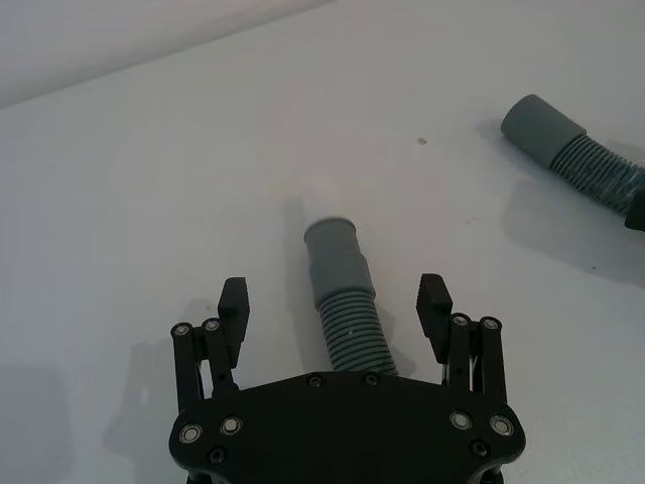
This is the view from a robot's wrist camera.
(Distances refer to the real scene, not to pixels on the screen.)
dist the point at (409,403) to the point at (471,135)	22.1 cm.
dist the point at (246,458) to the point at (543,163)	24.5 cm.
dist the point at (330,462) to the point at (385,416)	1.9 cm.
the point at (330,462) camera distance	9.1 cm.
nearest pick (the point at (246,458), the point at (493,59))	The point at (246,458).
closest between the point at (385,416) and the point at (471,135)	The point at (385,416).
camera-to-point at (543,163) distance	25.0 cm.
